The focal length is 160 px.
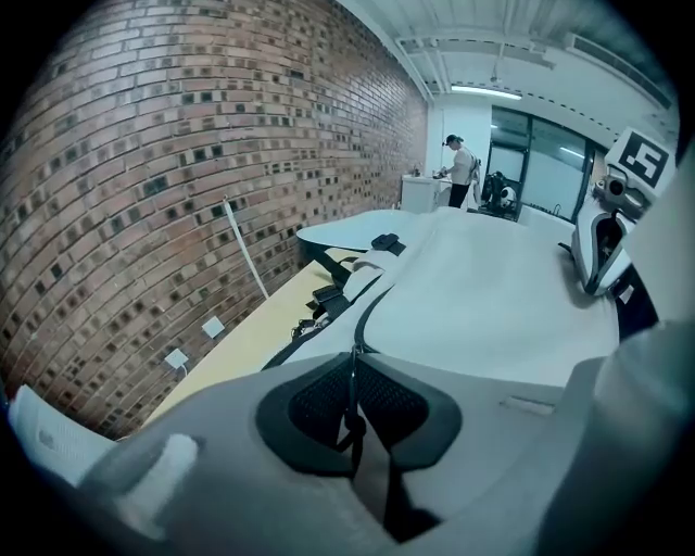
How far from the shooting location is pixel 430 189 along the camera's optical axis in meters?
2.02

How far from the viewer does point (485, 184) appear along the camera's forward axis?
2540 millimetres

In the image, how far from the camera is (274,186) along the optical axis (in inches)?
28.31

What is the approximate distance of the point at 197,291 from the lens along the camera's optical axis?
0.55 meters

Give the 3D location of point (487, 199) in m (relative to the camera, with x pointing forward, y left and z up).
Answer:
(2.655, -2.840, 1.541)

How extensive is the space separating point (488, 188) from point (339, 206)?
342.6cm

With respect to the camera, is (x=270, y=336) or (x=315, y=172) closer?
(x=270, y=336)

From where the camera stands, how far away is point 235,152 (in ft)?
1.65

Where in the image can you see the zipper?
(371, 306)

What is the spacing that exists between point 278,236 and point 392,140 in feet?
5.75

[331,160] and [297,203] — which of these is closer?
[297,203]

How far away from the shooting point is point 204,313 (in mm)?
593

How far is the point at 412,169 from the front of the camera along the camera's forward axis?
7.897 feet

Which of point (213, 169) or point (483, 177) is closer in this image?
point (213, 169)

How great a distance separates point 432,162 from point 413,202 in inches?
71.61

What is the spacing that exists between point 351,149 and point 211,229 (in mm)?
1104

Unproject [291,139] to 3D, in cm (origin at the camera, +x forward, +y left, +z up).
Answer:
(68.4, 30.3, 69.4)

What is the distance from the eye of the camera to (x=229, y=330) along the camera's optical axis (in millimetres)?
723
